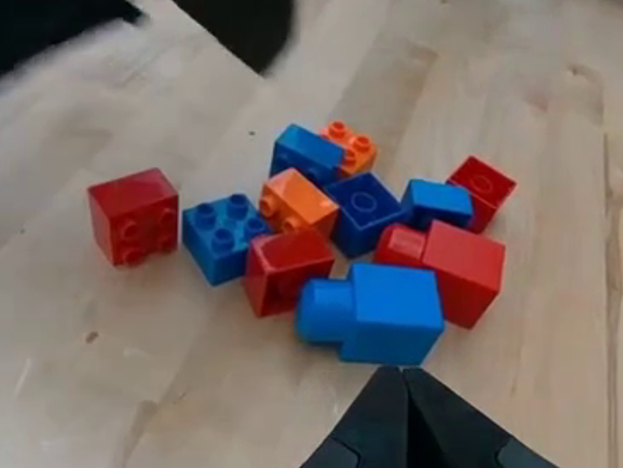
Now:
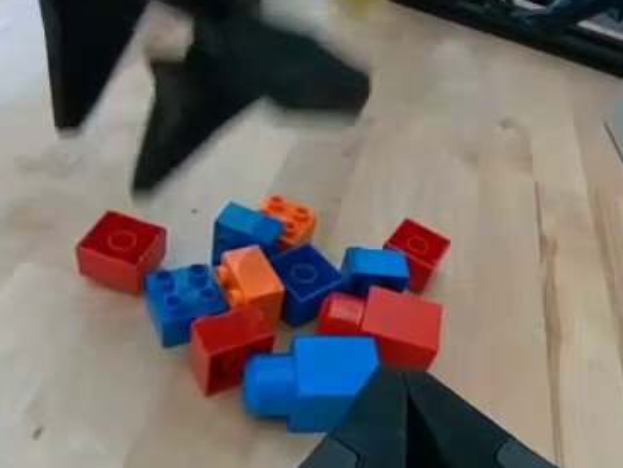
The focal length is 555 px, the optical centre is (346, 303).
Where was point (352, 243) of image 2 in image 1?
[414, 175]
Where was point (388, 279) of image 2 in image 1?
[451, 214]
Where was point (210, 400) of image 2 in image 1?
[263, 322]
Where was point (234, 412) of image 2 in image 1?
[286, 337]
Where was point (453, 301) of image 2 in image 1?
[515, 243]
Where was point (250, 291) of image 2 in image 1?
[309, 216]
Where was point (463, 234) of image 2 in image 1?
[527, 178]
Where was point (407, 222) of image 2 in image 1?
[471, 160]
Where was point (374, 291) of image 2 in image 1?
[436, 225]
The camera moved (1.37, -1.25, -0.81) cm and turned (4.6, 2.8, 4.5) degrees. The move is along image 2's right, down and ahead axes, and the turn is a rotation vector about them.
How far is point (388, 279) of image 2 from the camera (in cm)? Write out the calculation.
In image 1: (451, 214)
Lens distortion: small
With the camera's turn undone = (451, 214) rotated by (-4.6, -2.8, -4.5) degrees = (417, 253)
Parallax in x = 417 - 388 = 29 px
Pixels from centre = 417 - 346 = 71 px
Depth = (focal length · move right - pixels from centre · move ahead) / parallax = (555 · 1.37 - 71 · (-0.81)) / 29 = (760.35 - (-57.51)) / 29 = 817.86 / 29 = 28.2 cm
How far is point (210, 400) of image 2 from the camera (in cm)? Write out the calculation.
In image 1: (263, 322)
Lens distortion: small
With the camera's turn undone = (263, 322) rotated by (-4.6, -2.8, -4.5) degrees = (238, 375)
Parallax in x = 238 - 210 = 28 px
Pixels from centre = 238 - 346 = -108 px
Depth = (focal length · move right - pixels from centre · move ahead) / parallax = (555 · 1.37 - (-108) · (-0.81)) / 28 = (760.35 - 87.48) / 28 = 672.87 / 28 = 24.0 cm
